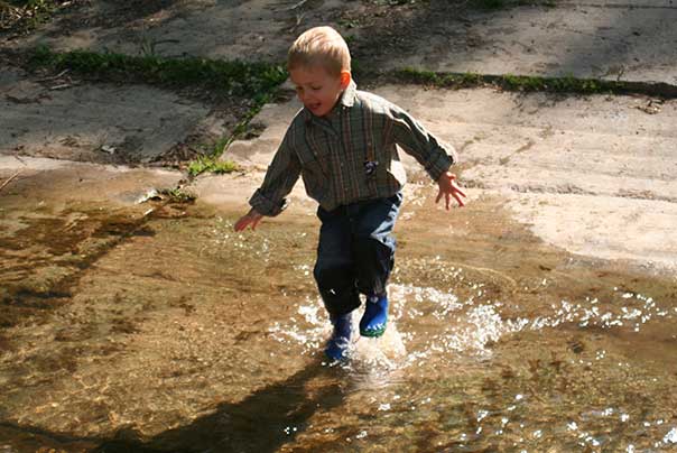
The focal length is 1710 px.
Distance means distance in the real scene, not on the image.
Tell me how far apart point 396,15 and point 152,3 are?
2052 mm

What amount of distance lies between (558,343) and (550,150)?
2.43 meters

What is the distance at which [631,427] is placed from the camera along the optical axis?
5542 millimetres

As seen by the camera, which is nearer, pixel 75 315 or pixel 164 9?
pixel 75 315

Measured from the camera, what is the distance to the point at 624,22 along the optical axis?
1046 centimetres

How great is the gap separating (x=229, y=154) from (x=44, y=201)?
1083 millimetres

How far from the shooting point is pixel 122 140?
31.3 ft

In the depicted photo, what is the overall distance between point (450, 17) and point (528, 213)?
353cm

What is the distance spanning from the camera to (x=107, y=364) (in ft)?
21.1

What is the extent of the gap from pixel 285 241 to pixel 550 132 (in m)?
1.83

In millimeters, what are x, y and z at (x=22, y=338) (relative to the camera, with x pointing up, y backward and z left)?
(-440, -6733, 1244)

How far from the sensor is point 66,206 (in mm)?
8429

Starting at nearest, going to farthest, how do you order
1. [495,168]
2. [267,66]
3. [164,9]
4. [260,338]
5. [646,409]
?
1. [646,409]
2. [260,338]
3. [495,168]
4. [267,66]
5. [164,9]

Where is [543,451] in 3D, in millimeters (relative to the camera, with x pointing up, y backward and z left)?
(-711, -5405, -647)

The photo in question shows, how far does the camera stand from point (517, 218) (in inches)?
306

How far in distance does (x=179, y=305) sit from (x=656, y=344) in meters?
2.00

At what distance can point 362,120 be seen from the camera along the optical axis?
600 cm

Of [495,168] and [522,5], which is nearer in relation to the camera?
[495,168]

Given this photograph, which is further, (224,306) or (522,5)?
(522,5)

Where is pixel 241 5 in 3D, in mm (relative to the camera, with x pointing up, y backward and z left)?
(1564, -12063, 685)

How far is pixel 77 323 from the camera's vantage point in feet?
22.6

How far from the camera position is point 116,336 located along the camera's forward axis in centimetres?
674

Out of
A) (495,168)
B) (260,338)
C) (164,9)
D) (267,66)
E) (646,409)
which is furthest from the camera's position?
(164,9)
